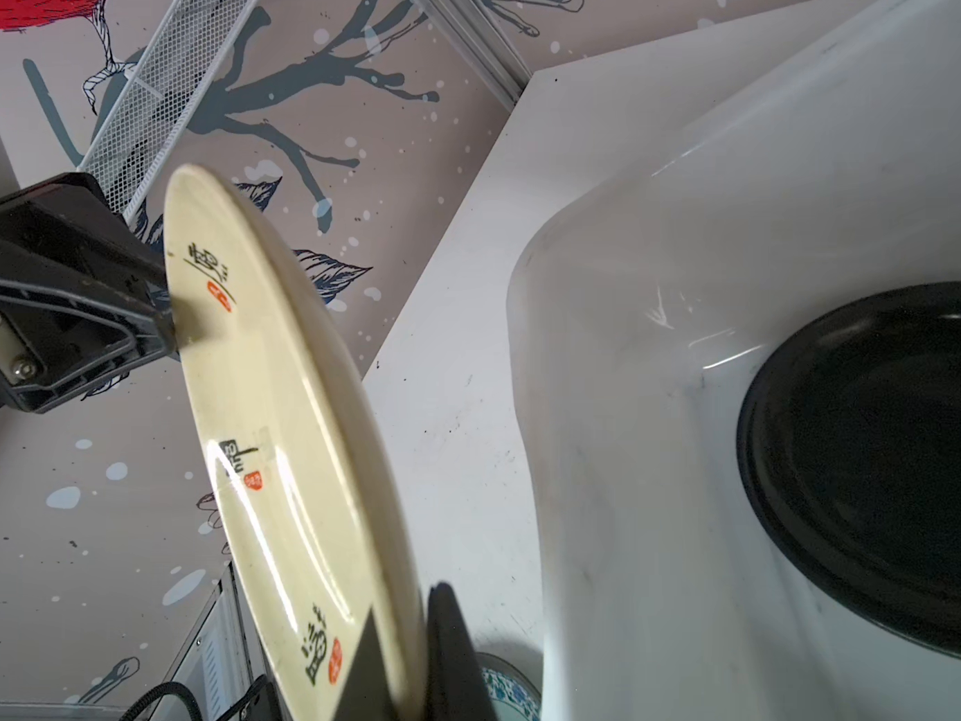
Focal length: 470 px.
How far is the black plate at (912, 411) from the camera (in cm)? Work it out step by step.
True span ≈ 14.7 cm
Edges: (909, 287), (909, 638)
Span in the image = 638 - 287 = 351 px
Distance = focal length * true span / span in the image = 470 * 14.7 / 351 = 19.7 cm
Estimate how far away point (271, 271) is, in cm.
7.2
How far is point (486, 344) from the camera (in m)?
0.472
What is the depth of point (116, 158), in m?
0.467
